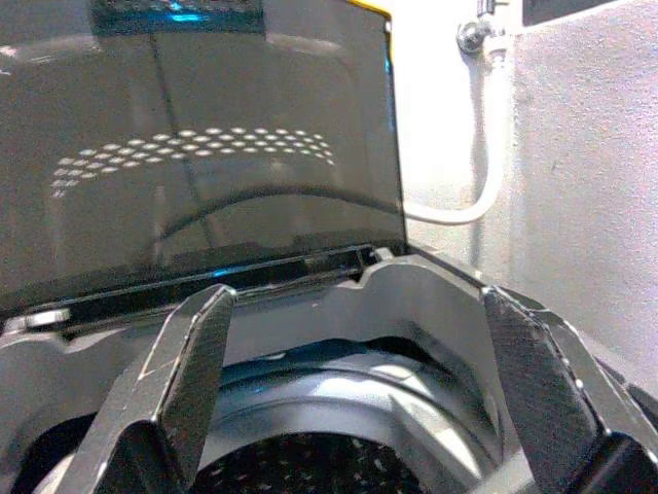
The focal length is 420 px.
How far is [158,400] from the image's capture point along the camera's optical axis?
6.9 centimetres

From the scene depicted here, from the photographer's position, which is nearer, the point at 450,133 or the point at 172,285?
the point at 172,285

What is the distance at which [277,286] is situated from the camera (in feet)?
1.510

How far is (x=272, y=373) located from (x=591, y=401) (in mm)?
464

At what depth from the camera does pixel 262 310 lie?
17.06 inches

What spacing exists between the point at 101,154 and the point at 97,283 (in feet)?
0.413

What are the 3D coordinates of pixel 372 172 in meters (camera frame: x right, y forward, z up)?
(0.046, 0.475, 0.082)

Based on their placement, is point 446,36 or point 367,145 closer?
point 367,145

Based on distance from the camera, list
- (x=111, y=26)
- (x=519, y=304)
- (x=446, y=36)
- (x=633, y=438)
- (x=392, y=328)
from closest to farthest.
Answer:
(x=633, y=438) → (x=519, y=304) → (x=111, y=26) → (x=392, y=328) → (x=446, y=36)

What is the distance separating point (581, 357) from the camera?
0.261ft

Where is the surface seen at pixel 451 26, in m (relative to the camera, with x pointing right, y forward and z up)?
(0.216, 0.752, 0.395)

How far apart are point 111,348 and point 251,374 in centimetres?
16.9

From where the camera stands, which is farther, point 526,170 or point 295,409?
point 526,170

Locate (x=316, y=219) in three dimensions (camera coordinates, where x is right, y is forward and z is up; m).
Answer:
(-0.018, 0.475, 0.029)

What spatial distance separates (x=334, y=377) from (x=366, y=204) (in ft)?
0.691

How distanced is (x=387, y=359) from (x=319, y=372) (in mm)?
84

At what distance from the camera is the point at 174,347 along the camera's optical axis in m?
0.081

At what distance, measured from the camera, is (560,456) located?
0.075 metres

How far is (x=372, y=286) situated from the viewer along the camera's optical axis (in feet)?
1.542

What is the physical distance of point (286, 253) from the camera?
0.480 metres

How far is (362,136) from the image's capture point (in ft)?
1.532

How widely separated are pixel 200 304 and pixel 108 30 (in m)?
0.368

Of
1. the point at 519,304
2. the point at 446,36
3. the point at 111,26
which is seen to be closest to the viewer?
the point at 519,304
